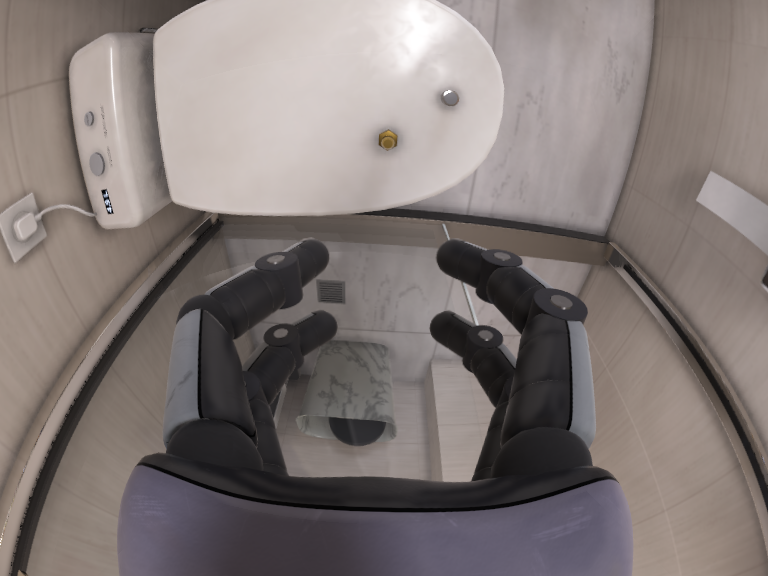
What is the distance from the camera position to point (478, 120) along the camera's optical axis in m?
0.369

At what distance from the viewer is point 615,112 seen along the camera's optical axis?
67.0 centimetres

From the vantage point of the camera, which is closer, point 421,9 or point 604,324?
point 421,9

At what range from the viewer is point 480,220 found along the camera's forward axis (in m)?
0.911

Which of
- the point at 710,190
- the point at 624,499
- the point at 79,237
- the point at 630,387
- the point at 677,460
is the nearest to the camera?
the point at 624,499

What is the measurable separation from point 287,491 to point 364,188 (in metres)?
0.445

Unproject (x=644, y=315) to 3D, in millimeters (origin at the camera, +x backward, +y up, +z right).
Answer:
(-728, -91, 861)

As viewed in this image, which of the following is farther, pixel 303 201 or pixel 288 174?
pixel 303 201

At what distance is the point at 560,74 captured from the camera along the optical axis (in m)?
0.632

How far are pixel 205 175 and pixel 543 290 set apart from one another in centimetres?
51.7

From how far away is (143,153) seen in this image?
37.0 cm

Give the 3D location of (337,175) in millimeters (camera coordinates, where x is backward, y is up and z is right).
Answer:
(-426, 169, -70)

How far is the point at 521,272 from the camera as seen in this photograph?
0.304ft

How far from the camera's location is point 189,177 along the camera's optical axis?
41.6 centimetres

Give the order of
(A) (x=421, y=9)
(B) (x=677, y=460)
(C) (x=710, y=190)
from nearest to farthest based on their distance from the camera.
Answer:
(A) (x=421, y=9) → (C) (x=710, y=190) → (B) (x=677, y=460)

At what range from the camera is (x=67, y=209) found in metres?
0.314

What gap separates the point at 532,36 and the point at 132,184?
40.79 inches

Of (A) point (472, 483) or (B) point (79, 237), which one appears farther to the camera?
(B) point (79, 237)

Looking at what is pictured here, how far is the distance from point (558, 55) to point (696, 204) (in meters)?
0.593

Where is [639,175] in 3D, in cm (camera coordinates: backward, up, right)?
(-72.7, 39.2, 89.0)

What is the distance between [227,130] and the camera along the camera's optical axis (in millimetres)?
375

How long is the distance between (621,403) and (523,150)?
930 mm

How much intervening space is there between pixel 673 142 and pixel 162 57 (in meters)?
1.279
